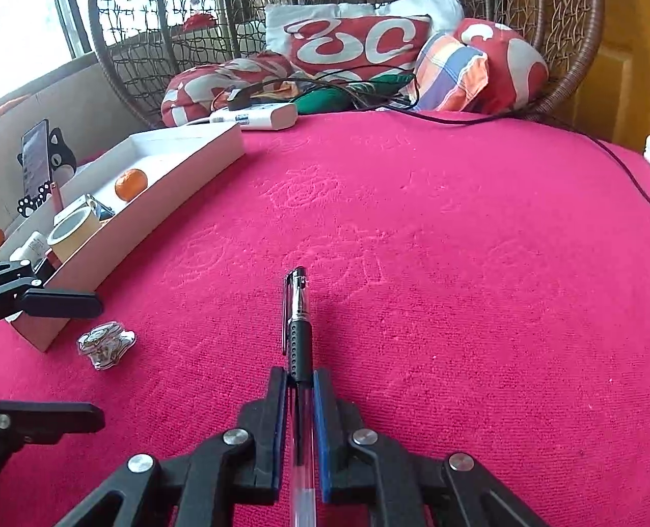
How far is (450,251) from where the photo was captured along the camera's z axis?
0.593 feet

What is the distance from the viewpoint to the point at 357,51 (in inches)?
26.21

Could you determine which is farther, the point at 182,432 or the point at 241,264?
the point at 241,264

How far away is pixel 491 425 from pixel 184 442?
0.451ft

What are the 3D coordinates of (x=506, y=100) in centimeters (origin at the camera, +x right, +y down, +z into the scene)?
(23.5, -21.3, 31.3)

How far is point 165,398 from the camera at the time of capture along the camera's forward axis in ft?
0.445

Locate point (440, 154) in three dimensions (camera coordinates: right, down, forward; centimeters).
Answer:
(11.1, -10.5, 27.3)

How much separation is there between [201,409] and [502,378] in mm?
142

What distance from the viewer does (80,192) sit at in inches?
14.18

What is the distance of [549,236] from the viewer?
177mm

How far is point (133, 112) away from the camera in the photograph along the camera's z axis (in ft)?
1.622

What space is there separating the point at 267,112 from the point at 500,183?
0.284 meters

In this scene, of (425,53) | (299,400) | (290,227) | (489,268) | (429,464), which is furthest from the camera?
(425,53)

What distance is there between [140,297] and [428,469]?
206mm

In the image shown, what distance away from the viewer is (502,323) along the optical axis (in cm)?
13.8

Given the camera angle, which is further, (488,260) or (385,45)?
(385,45)

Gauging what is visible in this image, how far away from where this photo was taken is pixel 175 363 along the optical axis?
0.496 ft

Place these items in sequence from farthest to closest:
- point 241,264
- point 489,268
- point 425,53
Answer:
1. point 425,53
2. point 241,264
3. point 489,268

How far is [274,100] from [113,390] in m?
0.595

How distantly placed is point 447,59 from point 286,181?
0.344 m

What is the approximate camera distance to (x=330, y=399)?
0.097 meters

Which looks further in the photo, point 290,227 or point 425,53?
point 425,53

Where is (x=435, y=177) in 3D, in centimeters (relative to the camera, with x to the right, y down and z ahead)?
(9.3, -7.2, 24.4)
